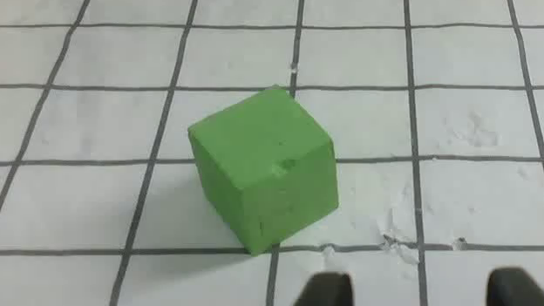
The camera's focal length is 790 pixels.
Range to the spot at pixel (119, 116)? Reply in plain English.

Seen from the camera, the spot at pixel (119, 116) lies at a depth of 32.0 centimeters.

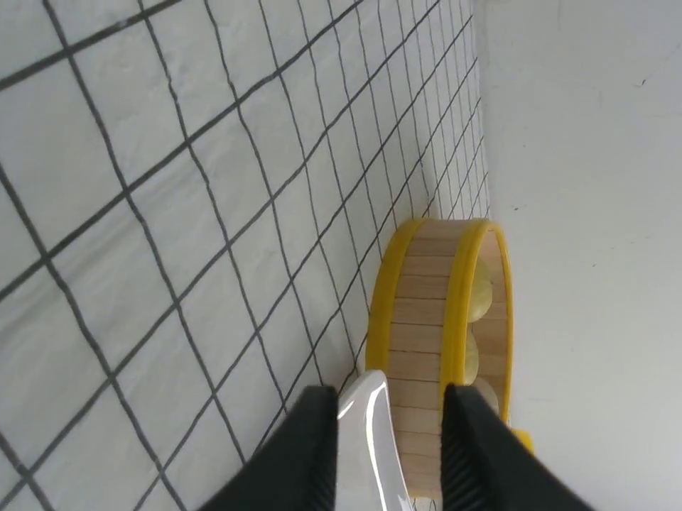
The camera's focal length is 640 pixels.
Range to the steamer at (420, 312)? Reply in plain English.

Seen from the camera, the steamer at (420, 312) lies at a depth of 42.7 centimeters.

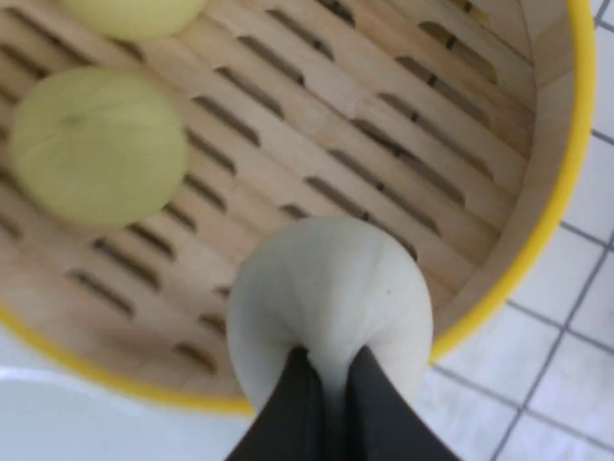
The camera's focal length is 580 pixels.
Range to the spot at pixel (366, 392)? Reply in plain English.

Seen from the camera, the spot at pixel (366, 392) lies at a depth of 9.4 centimeters.

